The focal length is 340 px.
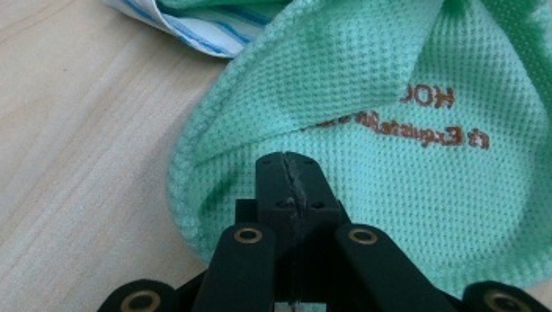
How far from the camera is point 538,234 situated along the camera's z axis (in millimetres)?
126

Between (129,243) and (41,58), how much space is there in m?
0.074

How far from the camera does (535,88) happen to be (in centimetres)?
13.9

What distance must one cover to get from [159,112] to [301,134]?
5.2 cm

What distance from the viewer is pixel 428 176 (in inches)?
4.15

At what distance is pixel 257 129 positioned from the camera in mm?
97

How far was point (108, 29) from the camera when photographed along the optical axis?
12.4 cm

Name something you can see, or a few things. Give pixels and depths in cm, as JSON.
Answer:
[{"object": "mint-green cloth", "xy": [425, 129], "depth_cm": 11.1}]

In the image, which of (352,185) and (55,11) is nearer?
(352,185)

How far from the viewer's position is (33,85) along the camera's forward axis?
0.112m

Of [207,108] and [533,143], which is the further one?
[533,143]

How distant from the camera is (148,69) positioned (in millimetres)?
121

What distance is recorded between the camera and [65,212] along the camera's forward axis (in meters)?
0.102

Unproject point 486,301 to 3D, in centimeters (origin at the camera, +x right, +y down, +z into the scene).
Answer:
(3.5, 2.4, 5.8)

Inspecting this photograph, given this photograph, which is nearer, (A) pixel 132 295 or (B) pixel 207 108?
(A) pixel 132 295

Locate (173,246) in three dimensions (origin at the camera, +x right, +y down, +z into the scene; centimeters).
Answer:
(-3.2, 2.8, 10.3)

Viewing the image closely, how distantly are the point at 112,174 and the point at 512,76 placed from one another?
150mm

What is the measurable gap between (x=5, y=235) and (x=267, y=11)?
0.366ft
